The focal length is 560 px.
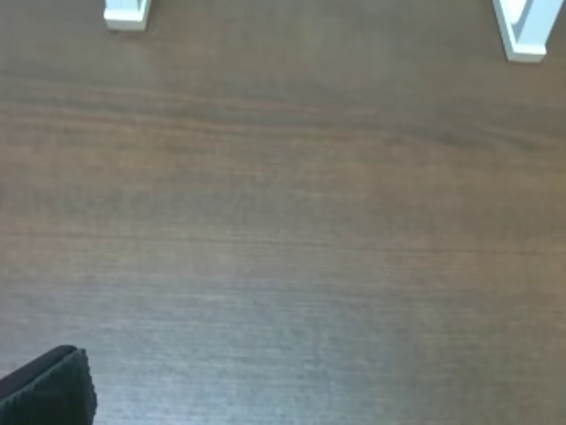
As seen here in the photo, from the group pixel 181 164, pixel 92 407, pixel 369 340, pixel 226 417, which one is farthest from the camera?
pixel 181 164

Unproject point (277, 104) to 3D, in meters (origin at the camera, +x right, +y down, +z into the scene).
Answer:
(-0.002, -0.069, 0.355)

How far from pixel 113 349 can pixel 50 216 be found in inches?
3.29

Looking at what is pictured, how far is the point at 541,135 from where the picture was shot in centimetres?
35.6

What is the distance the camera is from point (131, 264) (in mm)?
302

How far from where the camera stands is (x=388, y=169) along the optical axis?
1.104 feet

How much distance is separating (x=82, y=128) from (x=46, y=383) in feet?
0.888

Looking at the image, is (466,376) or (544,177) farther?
(544,177)

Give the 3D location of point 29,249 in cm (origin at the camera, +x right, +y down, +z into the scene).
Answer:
(-13.1, 1.9, 30.3)

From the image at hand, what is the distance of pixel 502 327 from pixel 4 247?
266 mm

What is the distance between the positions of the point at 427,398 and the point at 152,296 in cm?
14.8

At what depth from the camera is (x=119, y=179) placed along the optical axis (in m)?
0.325

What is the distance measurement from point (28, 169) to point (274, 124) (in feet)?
0.469

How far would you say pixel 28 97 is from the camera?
348 millimetres

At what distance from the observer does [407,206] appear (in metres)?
0.325

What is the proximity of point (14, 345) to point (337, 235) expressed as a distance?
0.558ft

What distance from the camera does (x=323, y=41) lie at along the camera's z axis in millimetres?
383

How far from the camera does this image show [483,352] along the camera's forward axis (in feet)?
0.942

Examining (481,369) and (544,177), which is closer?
(481,369)

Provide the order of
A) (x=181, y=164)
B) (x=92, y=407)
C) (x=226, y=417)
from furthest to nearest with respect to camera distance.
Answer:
(x=181, y=164), (x=226, y=417), (x=92, y=407)

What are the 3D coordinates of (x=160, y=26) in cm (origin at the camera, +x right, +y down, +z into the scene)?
(-8.2, -12.7, 38.1)

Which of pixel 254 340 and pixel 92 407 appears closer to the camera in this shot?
pixel 92 407

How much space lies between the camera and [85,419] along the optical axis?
0.346 ft
